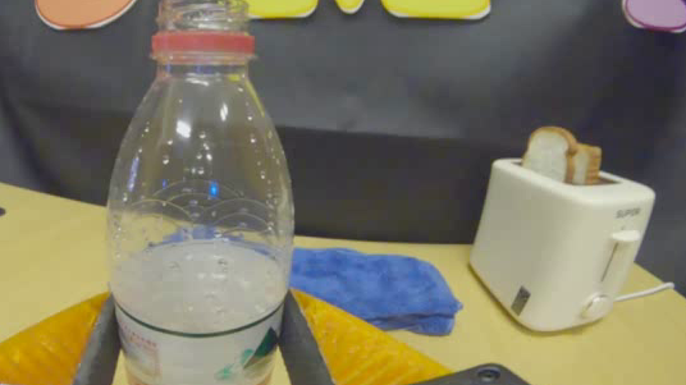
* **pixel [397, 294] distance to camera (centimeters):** 42.4
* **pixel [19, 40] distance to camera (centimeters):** 54.0
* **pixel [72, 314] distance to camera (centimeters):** 10.8
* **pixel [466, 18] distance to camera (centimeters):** 46.6
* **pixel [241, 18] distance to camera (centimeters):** 10.4
